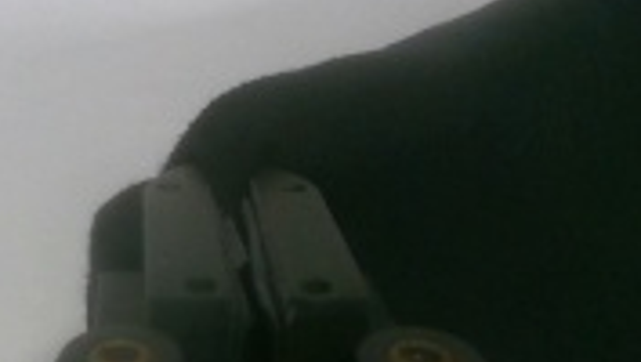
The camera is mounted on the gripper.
camera-to-point at (12,237) distance: 184 mm
camera-to-point at (494,298) distance: 233 mm
camera-to-point at (628,38) distance: 277 mm
camera-to-point at (106,30) distance: 213 mm
camera-to-point at (244,59) distance: 229 mm
camera-to-point at (74,38) distance: 208 mm
the point at (172,85) z distance from camera: 217 mm
the point at (106,30) distance from the point at (172,85): 24 mm
